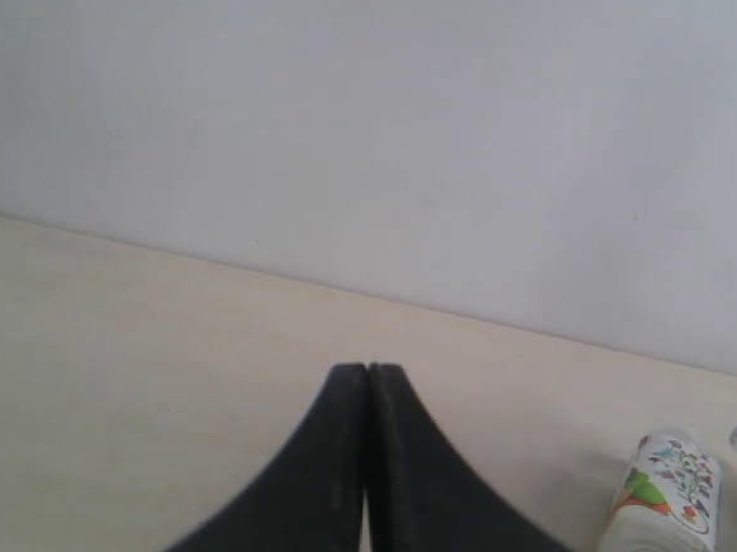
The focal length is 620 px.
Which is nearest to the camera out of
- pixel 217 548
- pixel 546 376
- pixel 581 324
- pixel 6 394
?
pixel 217 548

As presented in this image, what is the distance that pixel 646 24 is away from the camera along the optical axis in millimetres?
578

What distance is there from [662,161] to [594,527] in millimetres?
377

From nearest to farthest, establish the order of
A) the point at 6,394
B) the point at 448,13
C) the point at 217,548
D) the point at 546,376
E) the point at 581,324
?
the point at 217,548 → the point at 6,394 → the point at 448,13 → the point at 546,376 → the point at 581,324

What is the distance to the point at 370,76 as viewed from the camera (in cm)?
59.1

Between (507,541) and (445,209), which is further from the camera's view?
(445,209)

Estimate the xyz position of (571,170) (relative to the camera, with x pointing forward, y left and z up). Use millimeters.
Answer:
(646, -211, 110)

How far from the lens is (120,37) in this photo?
0.568 metres

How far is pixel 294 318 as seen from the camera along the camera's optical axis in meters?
0.613

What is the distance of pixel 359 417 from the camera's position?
95mm

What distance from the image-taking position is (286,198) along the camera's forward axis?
649 millimetres

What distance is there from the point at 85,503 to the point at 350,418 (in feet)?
1.074

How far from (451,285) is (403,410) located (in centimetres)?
61.6

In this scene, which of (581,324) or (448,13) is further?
(581,324)

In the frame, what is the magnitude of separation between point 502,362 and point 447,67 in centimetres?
30.2

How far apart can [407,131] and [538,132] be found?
0.437 feet

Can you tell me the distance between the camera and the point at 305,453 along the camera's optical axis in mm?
84

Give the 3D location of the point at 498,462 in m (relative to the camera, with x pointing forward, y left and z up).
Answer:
(0.499, -0.101, -0.146)

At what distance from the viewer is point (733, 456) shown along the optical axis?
0.595 meters

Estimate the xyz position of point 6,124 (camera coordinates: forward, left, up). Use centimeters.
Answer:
(60.5, 35.1, 14.7)

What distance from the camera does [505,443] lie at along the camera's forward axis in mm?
524

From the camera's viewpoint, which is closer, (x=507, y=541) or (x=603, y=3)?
(x=507, y=541)

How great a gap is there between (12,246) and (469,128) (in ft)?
1.512
